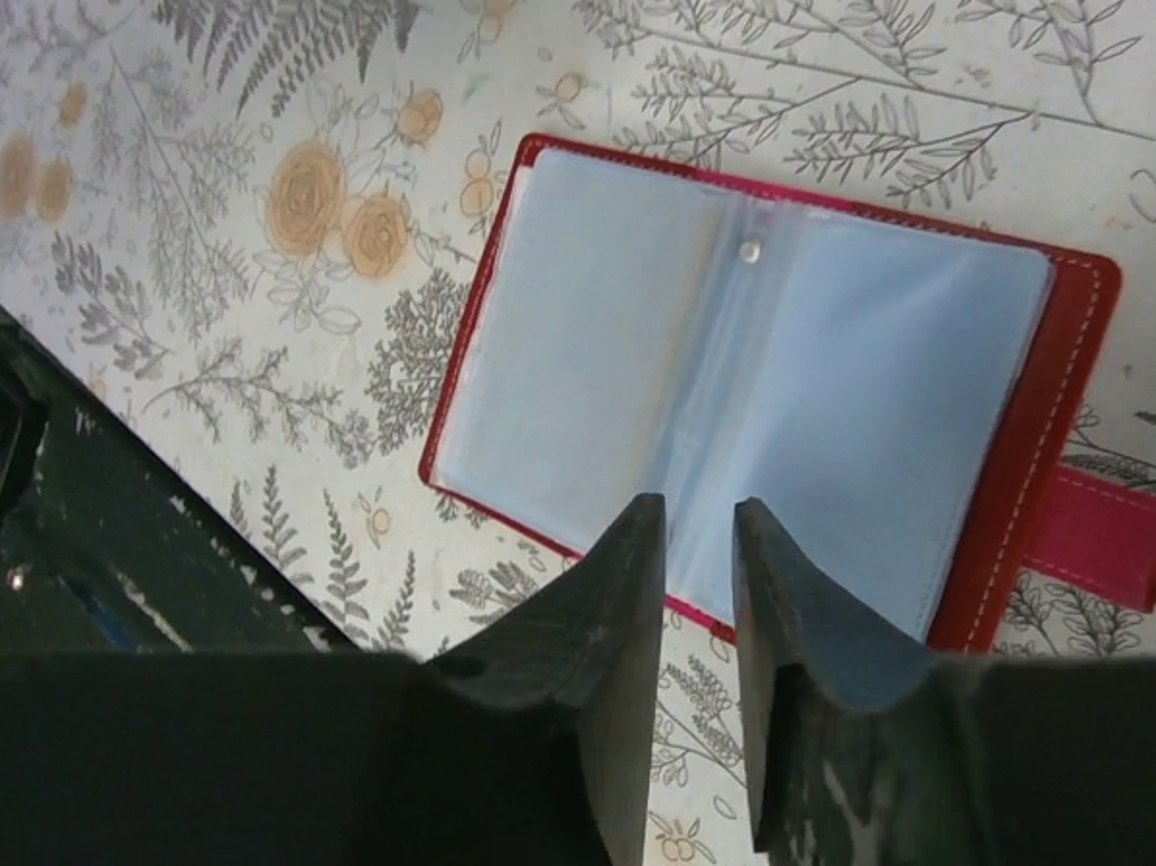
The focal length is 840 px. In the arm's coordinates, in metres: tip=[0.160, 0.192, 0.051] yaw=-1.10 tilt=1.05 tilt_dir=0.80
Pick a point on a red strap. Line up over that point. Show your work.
Red strap: pixel (1118, 536)
Going straight down, the gripper lands at: (803, 509)
Error right in the picture: about 0.065 m
Error up in the picture: about -0.004 m
Picture right, in the arm's axes = (cos(yaw), sin(yaw)) = (cos(-1.10), sin(-1.10)) = (0.454, -0.891)
Picture up, in the arm's axes = (-sin(yaw), cos(yaw)) = (0.891, 0.454)
Move = error right * picture right + error up * picture up = 0.065 * (0.454, -0.891) + (-0.004) * (0.891, 0.454) = (0.026, -0.060) m
Target = tip + move = (0.160, 0.192) + (0.026, -0.060) = (0.186, 0.132) m
Distance to move = sqrt(0.026^2 + (-0.060)^2) = 0.065 m
Lined up to begin with (within 0.02 m)? 0.065 >= 0.02, so no
